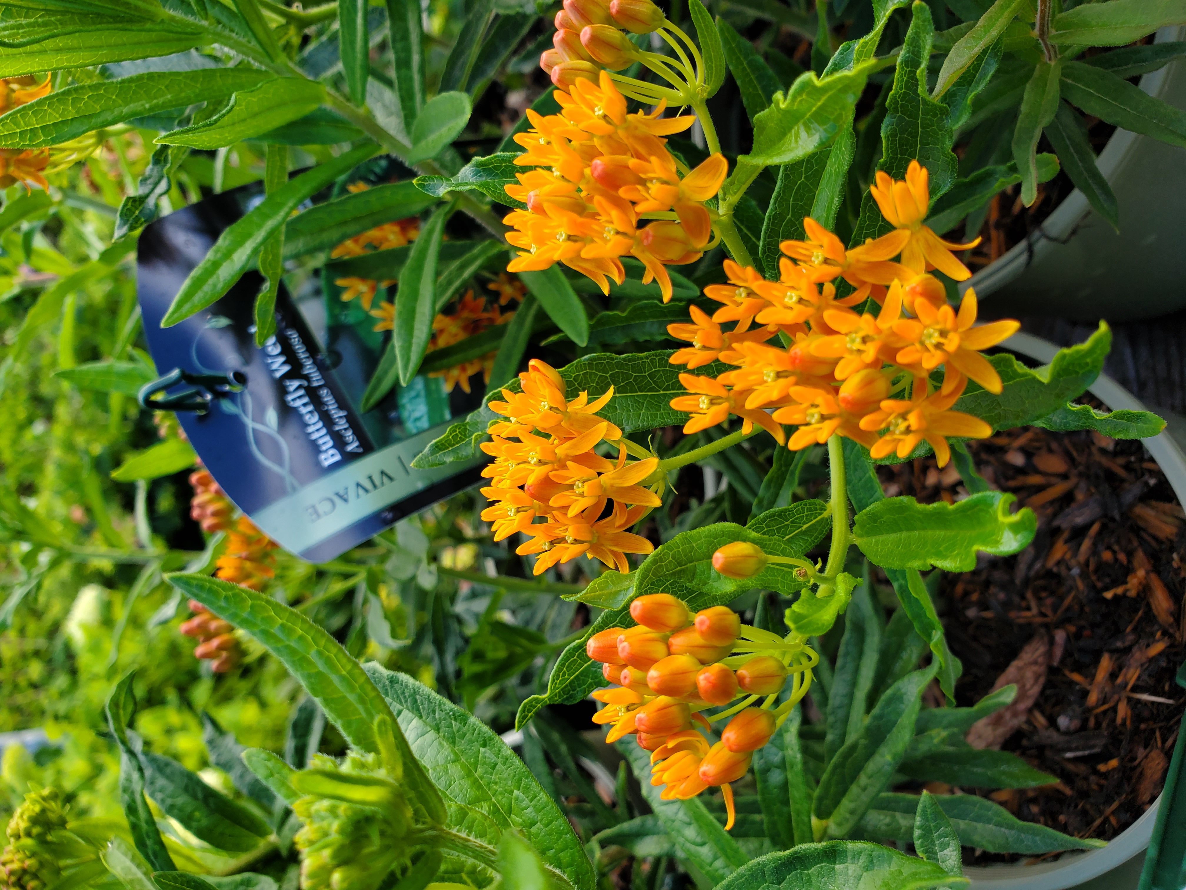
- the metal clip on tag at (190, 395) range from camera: 30 centimeters
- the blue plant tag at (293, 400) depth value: 31 centimeters
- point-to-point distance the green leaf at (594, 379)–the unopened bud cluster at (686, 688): 7 centimeters
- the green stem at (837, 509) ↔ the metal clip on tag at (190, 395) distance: 21 centimeters
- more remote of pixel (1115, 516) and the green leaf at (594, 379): Pixel (1115, 516)
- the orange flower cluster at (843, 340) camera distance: 16 centimeters
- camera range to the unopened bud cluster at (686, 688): 17 centimeters
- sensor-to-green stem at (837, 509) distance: 19 centimeters
